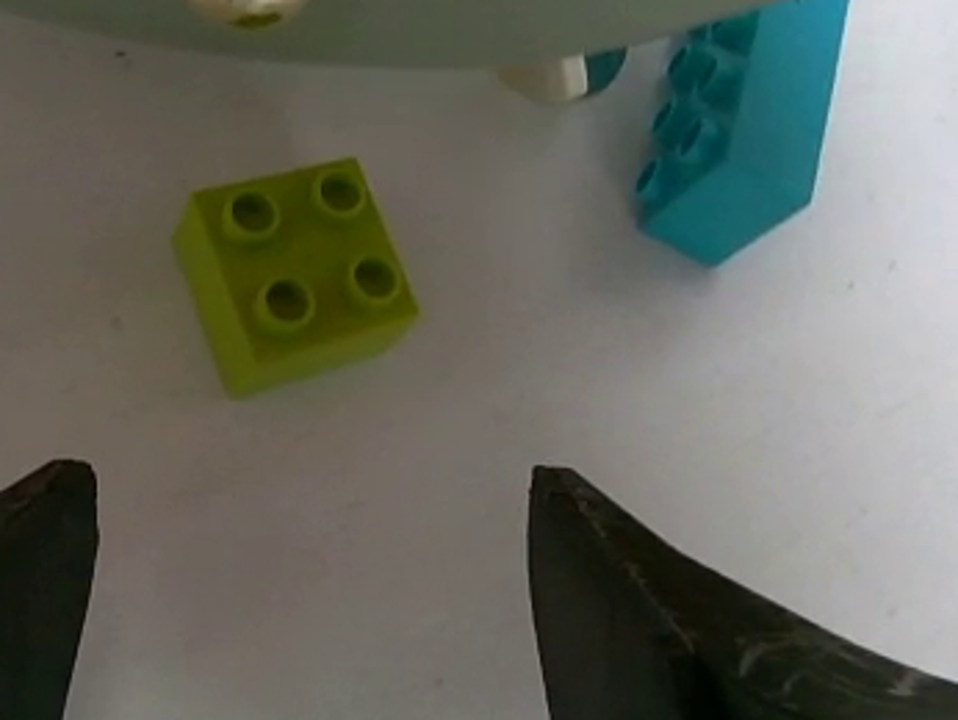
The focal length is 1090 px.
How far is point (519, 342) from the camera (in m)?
0.211
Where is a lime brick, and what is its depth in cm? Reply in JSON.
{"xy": [294, 275], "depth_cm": 17.6}
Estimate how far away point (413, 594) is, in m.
0.188
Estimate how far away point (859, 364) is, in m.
0.236
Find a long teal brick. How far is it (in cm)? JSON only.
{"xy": [748, 117], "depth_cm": 20.7}
